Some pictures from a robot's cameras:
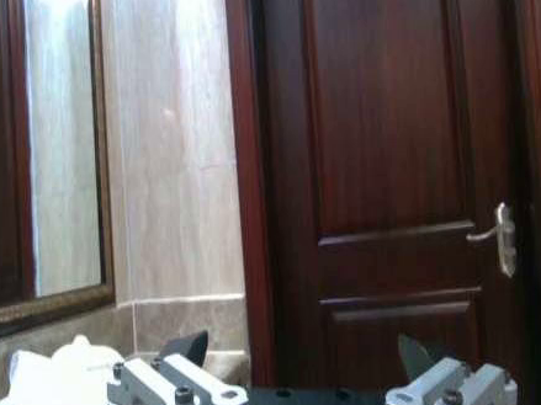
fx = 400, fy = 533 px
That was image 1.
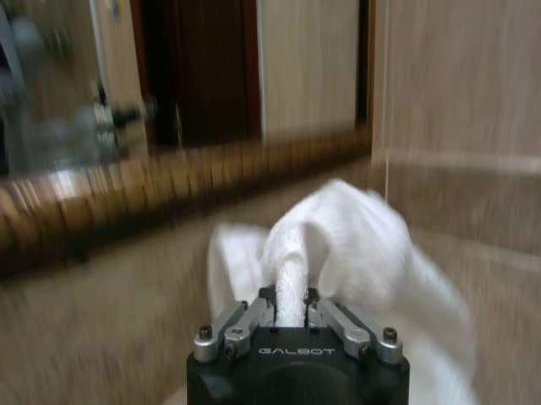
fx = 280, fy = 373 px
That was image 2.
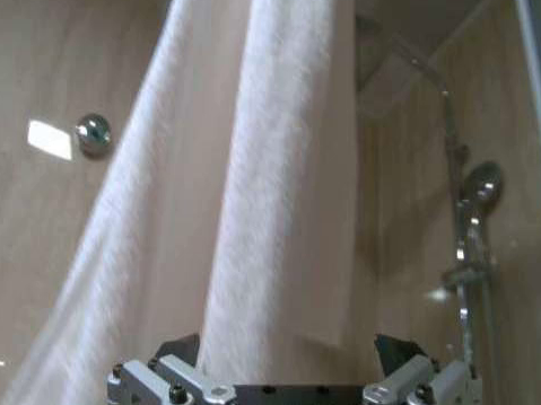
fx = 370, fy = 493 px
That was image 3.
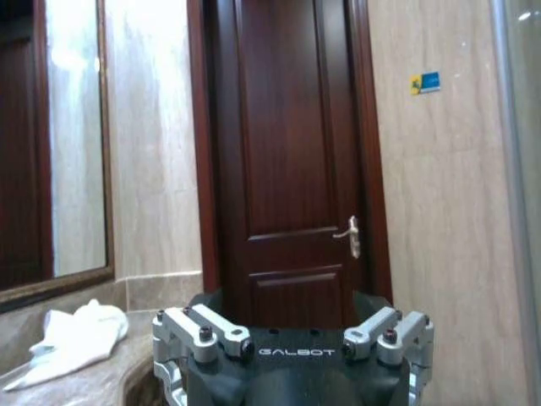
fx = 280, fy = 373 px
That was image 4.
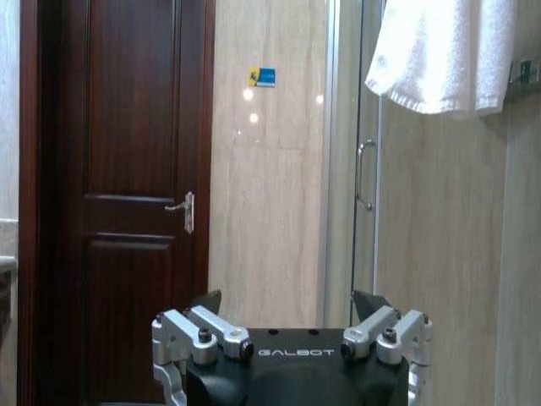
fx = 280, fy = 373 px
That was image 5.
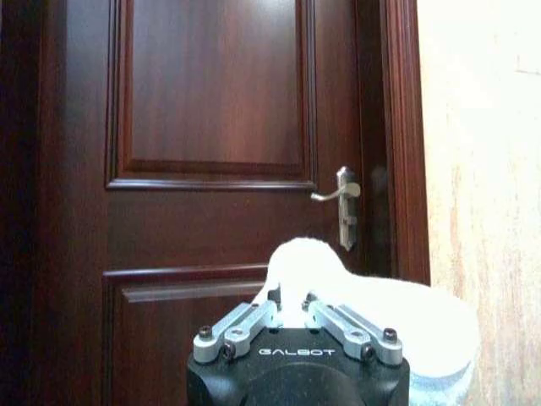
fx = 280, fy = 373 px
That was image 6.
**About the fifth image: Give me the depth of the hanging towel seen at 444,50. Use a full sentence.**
Seen from the camera, the hanging towel seen at 444,50 lies at a depth of 20.8 in.

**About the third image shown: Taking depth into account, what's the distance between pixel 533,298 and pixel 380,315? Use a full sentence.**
The vector from pixel 533,298 to pixel 380,315 has a length of 16.8 in.

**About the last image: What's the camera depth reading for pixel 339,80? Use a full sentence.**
The estimated depth of pixel 339,80 from the camera is 27.0 in.

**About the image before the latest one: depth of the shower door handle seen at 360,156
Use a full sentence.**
From the look of it, the shower door handle seen at 360,156 is 34.3 in from the camera.

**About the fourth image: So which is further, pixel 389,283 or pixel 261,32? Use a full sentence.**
Between pixel 389,283 and pixel 261,32, the more distant from the lens is pixel 261,32.

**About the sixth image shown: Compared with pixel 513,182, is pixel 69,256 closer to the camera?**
Yes

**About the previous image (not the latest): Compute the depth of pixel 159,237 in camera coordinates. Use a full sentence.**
The camera sees pixel 159,237 at a depth of 54.2 in.

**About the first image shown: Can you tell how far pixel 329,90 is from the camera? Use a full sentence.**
The camera sees pixel 329,90 at a depth of 48.3 in.

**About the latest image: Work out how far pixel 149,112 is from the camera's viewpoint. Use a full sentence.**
The depth of pixel 149,112 is 23.6 in.

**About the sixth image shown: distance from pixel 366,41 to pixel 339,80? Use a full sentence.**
Measured in 3D, the distance from pixel 366,41 to pixel 339,80 is 3.5 in.

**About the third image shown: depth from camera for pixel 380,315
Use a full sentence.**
Pixel 380,315 appears at a camera distance of 43.8 in.

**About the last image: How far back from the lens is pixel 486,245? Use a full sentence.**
The distance from the camera to pixel 486,245 is 24.9 in.

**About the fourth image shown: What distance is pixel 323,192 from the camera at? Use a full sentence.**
Pixel 323,192 has a depth from the camera of 53.1 in.

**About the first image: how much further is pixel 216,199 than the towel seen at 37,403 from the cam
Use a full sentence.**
The depth of pixel 216,199 exceeds that of the towel seen at 37,403 by 16.9 in.

